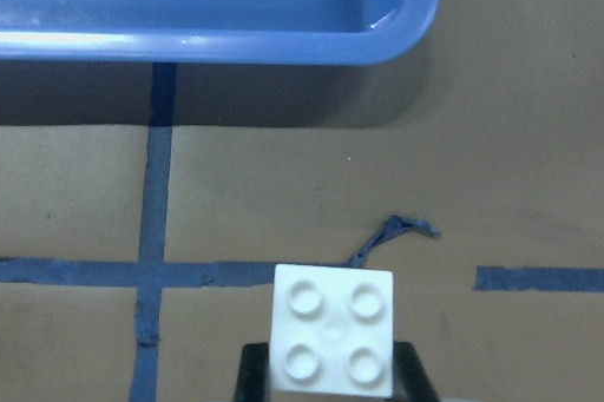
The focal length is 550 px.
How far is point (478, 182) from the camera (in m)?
0.242
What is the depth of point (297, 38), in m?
0.215
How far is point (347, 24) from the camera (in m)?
0.257
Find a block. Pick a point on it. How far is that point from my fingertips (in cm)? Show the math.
Where the fingertips would meet: pixel (328, 381), depth ≈ 16.0 cm
Block: pixel (329, 346), depth ≈ 14.0 cm
Ahead = object depth − fingertip depth = 14.0 − 16.0 = -2.0 cm
Right of the fingertips ≈ -0.1 cm
Down from the fingertips ≈ -1.7 cm
Straight-line distance = √(ahead² + right² + down²) = √((-2.0)² + (-0.1)² + (-1.7)²) = 2.6 cm
